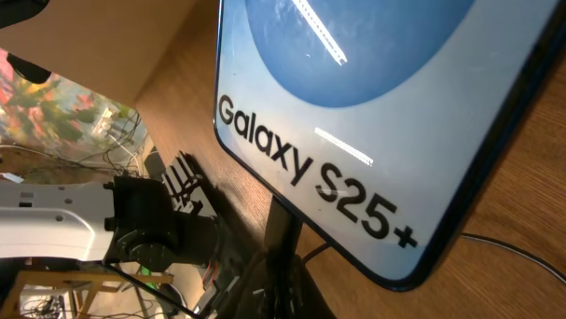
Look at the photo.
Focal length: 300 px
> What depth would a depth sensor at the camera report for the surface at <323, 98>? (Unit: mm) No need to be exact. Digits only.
65
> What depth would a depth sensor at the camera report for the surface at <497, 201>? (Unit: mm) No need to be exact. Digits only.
251
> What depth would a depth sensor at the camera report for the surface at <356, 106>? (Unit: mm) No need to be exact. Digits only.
60
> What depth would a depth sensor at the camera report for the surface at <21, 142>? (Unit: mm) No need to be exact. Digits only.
2191
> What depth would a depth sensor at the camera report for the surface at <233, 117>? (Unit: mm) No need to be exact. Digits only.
89
